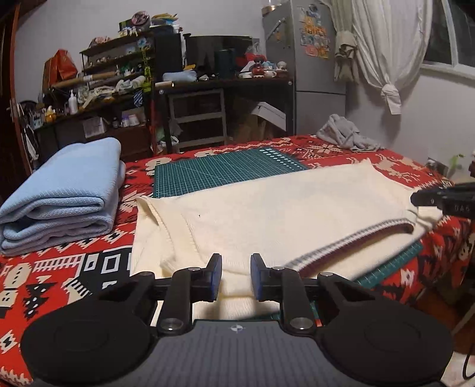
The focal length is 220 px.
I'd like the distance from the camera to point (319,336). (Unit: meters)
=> 0.053 meters
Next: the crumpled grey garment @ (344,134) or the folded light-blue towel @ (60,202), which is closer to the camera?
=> the folded light-blue towel
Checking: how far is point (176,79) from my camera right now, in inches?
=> 48.6 inches
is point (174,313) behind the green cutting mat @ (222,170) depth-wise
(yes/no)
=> no
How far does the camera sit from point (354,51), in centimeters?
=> 114.6 centimeters
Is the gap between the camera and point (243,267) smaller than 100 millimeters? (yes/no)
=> no
